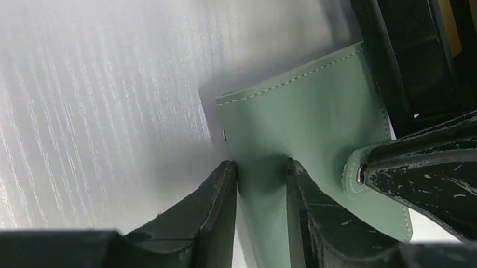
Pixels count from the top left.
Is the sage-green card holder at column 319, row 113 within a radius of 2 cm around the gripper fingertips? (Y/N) N.
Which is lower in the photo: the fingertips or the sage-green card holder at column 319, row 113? The fingertips.
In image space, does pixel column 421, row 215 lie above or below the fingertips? Below.
